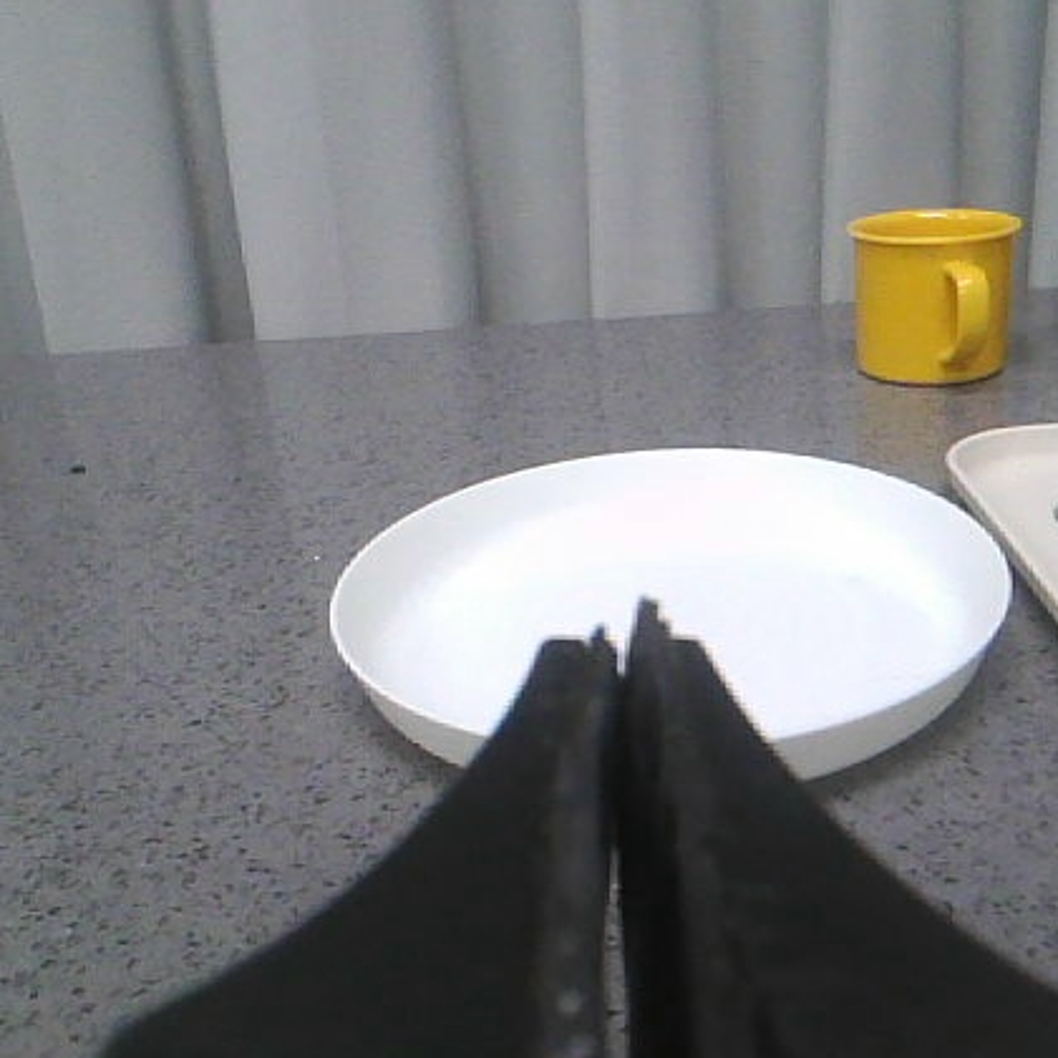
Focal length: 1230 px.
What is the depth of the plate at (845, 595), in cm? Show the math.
Physical span ≈ 17.8 cm
Opposite edges: (334, 596), (1001, 620)
Apparent span = sqrt((1001 - 334)^2 + (620 - 596)^2) = 667 px
Depth = focal length * physical span / apparent span = 1230 * 17.8 / 667 = 32.8 cm
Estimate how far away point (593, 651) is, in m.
0.121
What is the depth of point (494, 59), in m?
0.682
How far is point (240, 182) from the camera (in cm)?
68.7
